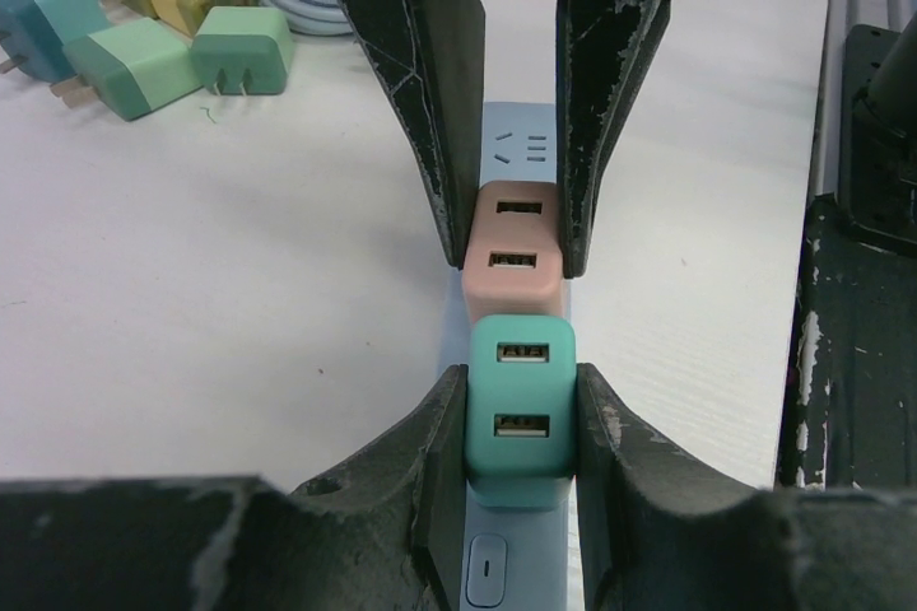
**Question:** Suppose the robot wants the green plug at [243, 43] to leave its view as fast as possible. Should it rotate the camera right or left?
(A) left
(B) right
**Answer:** B

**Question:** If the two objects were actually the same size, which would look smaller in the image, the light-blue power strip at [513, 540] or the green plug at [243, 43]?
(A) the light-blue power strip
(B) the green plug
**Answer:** B

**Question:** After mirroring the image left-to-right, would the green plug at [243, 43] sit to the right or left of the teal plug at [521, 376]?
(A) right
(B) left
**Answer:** A

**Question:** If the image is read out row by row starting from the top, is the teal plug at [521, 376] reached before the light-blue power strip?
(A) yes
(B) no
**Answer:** A

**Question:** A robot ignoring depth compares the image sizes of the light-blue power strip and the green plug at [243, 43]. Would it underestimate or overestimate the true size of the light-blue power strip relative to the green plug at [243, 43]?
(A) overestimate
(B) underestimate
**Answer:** A

